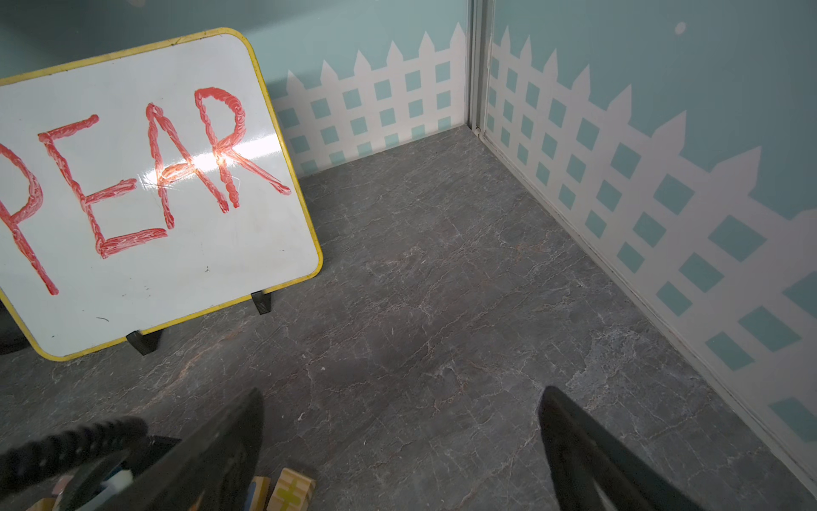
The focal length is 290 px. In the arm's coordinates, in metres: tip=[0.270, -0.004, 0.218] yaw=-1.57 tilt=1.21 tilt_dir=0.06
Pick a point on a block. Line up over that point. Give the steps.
Block: pixel (293, 490)
Where the gripper would land: (440, 484)
Offset right in the image ≈ -0.127 m
Offset up in the image ≈ -0.006 m
Image right, in the arm's axes = (cos(yaw), sin(yaw)) = (cos(-1.57), sin(-1.57)) = (0.001, -1.000)
Image up, in the arm's axes = (-sin(yaw), cos(yaw)) = (1.000, 0.001)
Move = offset right * image right + offset up * image up = -0.127 * (0.001, -1.000) + (-0.006) * (1.000, 0.001) = (-0.006, 0.127) m
Target = tip + move = (0.270, -0.004) + (-0.006, 0.127) = (0.264, 0.123) m
Length of the move = sqrt((-0.006)^2 + 0.127^2) = 0.127 m
Lined up before the move (within 0.02 m)? 0.127 >= 0.02, so no
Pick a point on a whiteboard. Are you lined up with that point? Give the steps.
Whiteboard: pixel (174, 256)
Where the gripper would land: (440, 484)
Offset right in the image ≈ -0.302 m
Offset up in the image ≈ 0.197 m
Image right, in the arm's axes = (cos(yaw), sin(yaw)) = (cos(-1.57), sin(-1.57)) = (0.001, -1.000)
Image up, in the arm's axes = (-sin(yaw), cos(yaw)) = (1.000, 0.001)
Move = offset right * image right + offset up * image up = -0.302 * (0.001, -1.000) + 0.197 * (1.000, 0.001) = (0.197, 0.302) m
Target = tip + move = (0.270, -0.004) + (0.197, 0.302) = (0.467, 0.298) m
Length of the move = sqrt(0.197^2 + 0.302^2) = 0.361 m
Lined up (within 0.02 m)? 0.361 >= 0.02, so no
